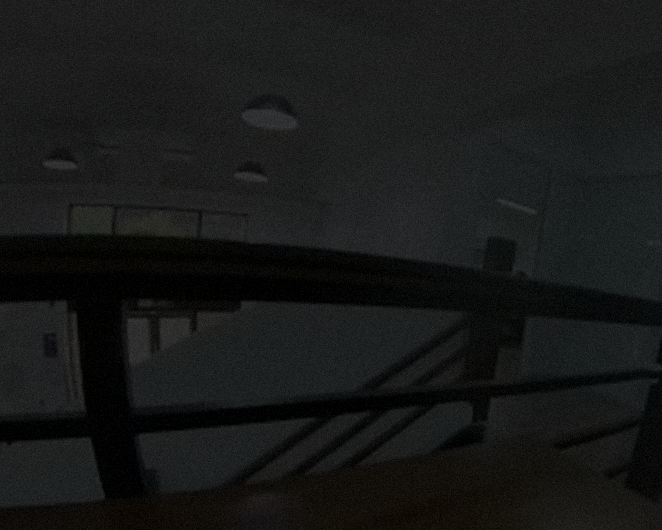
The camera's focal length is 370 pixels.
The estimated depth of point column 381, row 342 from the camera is 2.10 metres.
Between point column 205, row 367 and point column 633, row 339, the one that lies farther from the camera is point column 633, row 339.
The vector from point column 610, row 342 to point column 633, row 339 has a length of 0.24 metres.
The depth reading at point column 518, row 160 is 3.50 metres.
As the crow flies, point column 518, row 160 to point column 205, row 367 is 3.30 metres.
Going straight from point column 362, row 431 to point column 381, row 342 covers 0.53 metres.
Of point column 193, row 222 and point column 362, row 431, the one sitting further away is point column 193, row 222.
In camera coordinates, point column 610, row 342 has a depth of 2.76 metres.
